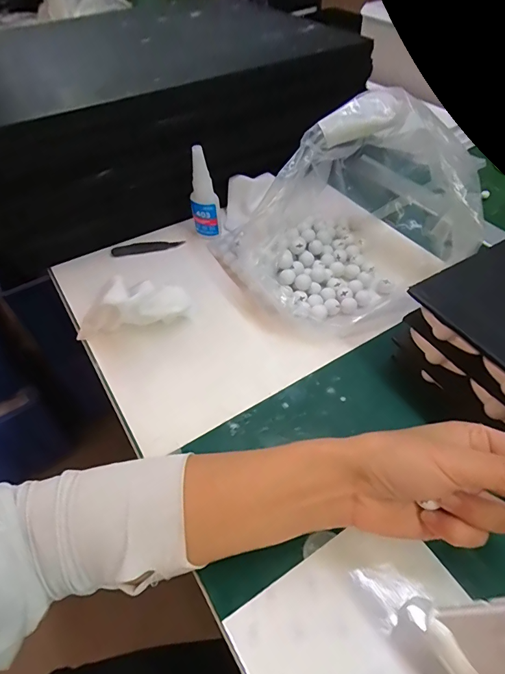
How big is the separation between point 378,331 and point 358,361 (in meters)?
0.045

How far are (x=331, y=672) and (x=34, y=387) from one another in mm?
977

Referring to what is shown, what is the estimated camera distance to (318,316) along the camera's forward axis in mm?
411

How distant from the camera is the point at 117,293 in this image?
386 millimetres

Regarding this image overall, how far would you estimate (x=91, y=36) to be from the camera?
0.621m

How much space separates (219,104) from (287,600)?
0.474 m

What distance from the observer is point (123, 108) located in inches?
16.40

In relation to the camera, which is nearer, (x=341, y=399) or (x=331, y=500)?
(x=331, y=500)

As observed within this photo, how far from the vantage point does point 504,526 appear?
0.758ft

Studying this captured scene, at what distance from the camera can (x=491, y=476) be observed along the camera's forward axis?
213mm

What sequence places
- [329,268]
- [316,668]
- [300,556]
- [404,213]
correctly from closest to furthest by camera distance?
1. [316,668]
2. [300,556]
3. [329,268]
4. [404,213]

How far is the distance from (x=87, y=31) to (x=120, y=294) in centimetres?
51.2

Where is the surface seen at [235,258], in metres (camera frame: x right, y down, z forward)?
(-0.019, -0.088, 0.464)

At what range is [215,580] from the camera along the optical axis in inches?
10.34

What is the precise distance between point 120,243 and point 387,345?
1.110 ft

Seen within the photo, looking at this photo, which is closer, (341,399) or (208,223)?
(341,399)

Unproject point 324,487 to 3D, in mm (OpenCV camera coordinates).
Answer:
(43, 89, 244)

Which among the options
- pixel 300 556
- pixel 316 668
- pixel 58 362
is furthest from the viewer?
pixel 58 362

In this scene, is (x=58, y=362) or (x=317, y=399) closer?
(x=317, y=399)

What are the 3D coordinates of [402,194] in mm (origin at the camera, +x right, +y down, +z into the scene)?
(189, -179, 520)

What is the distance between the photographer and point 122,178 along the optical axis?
1.481ft

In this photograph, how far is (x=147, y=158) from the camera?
1.486ft
